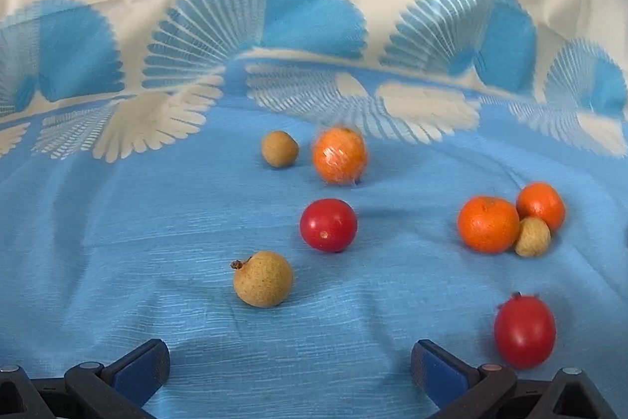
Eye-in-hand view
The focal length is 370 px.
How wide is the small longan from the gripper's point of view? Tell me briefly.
Just about 1.2 inches.
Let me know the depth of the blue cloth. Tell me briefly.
Roughly 8.0 inches from the viewpoint.
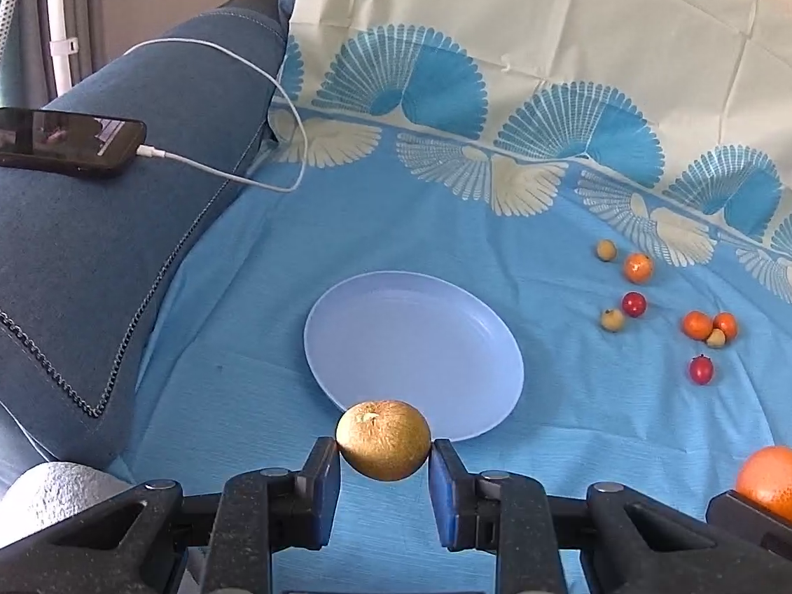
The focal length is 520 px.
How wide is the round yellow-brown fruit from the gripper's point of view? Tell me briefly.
Just about 1.0 inches.
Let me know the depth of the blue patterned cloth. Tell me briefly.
Roughly 17.2 inches from the viewpoint.
